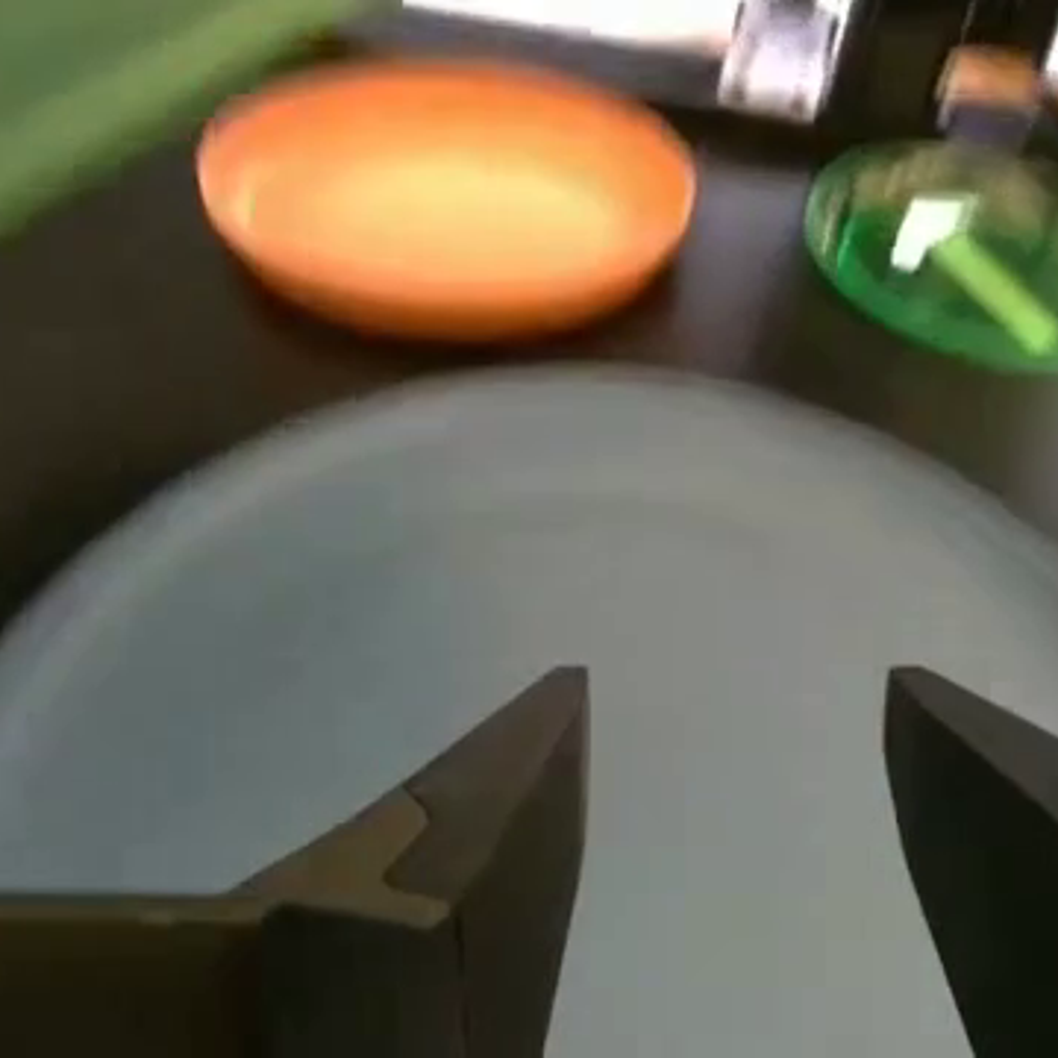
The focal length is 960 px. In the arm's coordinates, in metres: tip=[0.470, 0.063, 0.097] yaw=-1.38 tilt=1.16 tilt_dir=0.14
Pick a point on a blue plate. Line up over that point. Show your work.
Blue plate: pixel (712, 633)
Where the gripper would land: (643, 1014)
Offset right in the picture: about 0.017 m
Offset up in the picture: about 0.093 m
Picture right, in the arm's axes = (cos(yaw), sin(yaw)) = (cos(-1.38), sin(-1.38)) = (0.190, -0.982)
Picture up, in the arm's axes = (-sin(yaw), cos(yaw)) = (0.982, 0.190)
Move = offset right * picture right + offset up * picture up = 0.017 * (0.190, -0.982) + 0.093 * (0.982, 0.190) = (0.095, 0.001) m
New position = tip + move = (0.470, 0.063) + (0.095, 0.001) = (0.565, 0.064) m
Length of the move = sqrt(0.095^2 + 0.001^2) = 0.095 m
Lined up to begin with (within 0.02 m)? 0.095 >= 0.02, so no
